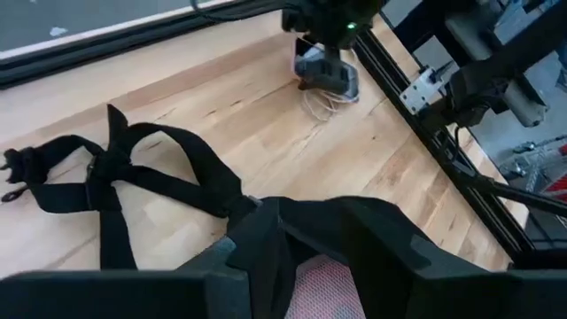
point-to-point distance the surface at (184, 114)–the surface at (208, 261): 14.1 inches.
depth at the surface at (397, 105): 24.0 inches.
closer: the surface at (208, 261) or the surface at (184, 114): The surface at (208, 261).
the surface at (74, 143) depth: 12.1 inches.
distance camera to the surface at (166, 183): 13.5 inches.
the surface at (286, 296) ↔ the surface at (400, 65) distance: 23.5 inches.
